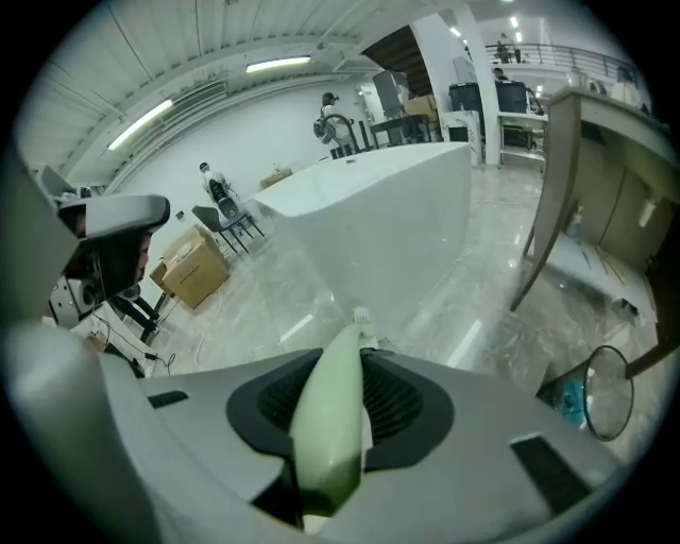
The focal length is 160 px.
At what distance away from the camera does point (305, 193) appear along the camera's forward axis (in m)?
1.486

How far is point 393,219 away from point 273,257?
1.394m

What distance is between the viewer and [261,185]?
313.1 cm

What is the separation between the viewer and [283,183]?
1.374 metres

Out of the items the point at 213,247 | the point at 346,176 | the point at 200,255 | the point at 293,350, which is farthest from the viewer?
the point at 213,247

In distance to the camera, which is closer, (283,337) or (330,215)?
(330,215)

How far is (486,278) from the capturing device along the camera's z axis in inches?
24.14

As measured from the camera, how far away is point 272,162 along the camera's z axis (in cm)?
316.1

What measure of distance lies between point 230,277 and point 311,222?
173.0 centimetres

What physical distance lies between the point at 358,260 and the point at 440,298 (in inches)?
20.88

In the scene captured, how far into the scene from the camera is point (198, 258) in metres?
1.285

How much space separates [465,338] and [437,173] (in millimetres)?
577

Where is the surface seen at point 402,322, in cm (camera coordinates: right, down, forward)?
(25.5, 22.0, 62.6)

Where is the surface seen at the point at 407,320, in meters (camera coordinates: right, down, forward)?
(0.281, 0.215, 0.633)

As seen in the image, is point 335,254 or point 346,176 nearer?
point 335,254

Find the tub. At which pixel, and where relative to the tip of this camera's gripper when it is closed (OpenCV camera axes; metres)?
(372, 214), offset (0.071, -0.165, 0.203)

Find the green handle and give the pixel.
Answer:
(330, 426)

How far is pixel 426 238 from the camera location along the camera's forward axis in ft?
1.544

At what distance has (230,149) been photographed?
254.9cm
